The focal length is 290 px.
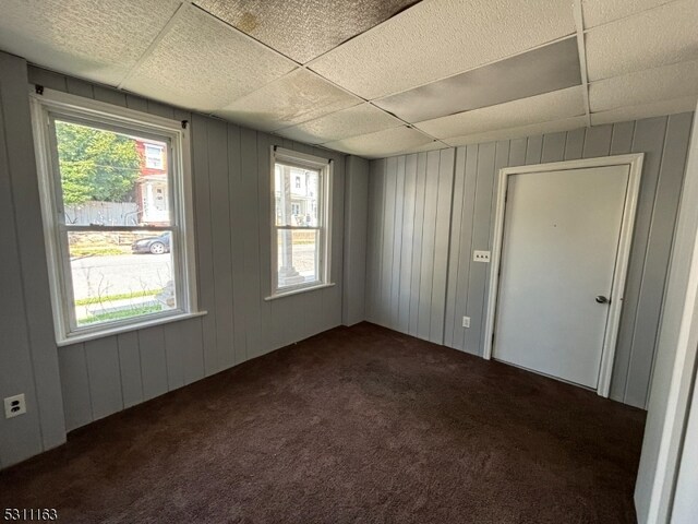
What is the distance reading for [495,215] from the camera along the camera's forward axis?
2957 millimetres

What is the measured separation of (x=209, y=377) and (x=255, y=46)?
8.38 ft

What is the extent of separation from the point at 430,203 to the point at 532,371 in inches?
80.1

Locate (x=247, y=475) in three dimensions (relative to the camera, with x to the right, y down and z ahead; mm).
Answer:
(-575, 1201, 1642)

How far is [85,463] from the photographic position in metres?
1.69

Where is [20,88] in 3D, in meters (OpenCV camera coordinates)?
(-1.77, -0.93, 1.57)

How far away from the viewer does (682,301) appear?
121cm

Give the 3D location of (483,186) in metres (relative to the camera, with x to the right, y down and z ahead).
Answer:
(1.39, -0.79, 3.02)

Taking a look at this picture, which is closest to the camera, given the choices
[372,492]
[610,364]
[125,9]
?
[125,9]

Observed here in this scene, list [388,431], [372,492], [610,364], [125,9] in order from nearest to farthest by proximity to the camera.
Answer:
1. [125,9]
2. [372,492]
3. [388,431]
4. [610,364]

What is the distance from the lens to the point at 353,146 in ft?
10.6

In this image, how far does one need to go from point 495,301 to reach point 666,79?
2.02m

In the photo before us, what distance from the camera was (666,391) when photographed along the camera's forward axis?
1.25m

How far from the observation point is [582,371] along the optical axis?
2.61m

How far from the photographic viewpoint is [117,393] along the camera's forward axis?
7.01ft

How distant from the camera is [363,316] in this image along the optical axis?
13.9ft

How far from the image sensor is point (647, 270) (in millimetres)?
2252

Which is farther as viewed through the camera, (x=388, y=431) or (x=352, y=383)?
(x=352, y=383)

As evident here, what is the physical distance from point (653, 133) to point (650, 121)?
94 mm

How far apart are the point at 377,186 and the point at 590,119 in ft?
7.24

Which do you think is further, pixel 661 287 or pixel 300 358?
pixel 300 358

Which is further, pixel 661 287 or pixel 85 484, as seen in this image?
pixel 661 287

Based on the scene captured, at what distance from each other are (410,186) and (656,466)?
2989 millimetres
